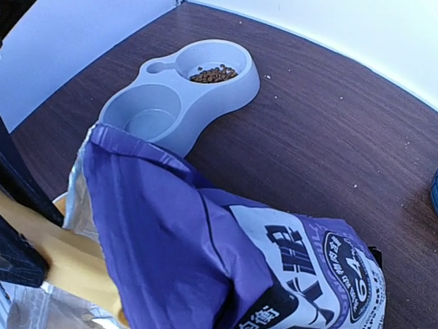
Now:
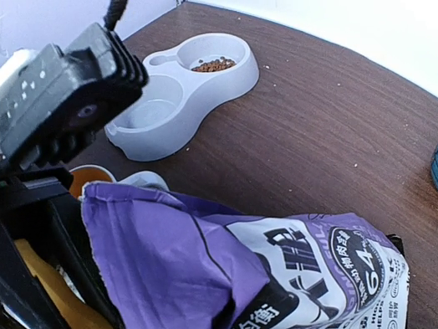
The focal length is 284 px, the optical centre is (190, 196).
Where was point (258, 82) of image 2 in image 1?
[259, 93]
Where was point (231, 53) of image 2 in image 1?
[232, 61]
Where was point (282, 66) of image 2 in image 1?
[283, 76]
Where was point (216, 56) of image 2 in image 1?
[215, 64]
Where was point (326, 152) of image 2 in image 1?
[326, 172]
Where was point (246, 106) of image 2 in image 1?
[245, 120]
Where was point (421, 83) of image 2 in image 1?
[424, 98]
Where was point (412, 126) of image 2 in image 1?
[414, 145]
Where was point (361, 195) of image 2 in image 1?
[359, 218]
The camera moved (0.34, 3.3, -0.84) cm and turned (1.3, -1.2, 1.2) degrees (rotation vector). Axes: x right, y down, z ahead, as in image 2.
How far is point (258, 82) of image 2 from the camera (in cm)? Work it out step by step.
Same point in image 1: (259, 93)
Lens distortion: too large to triangulate
Depth by eye ≈ 46.8 cm
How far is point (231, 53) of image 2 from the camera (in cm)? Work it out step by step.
Same point in image 1: (232, 61)
Lens distortion: too large to triangulate
Depth by eye ≈ 48.4 cm
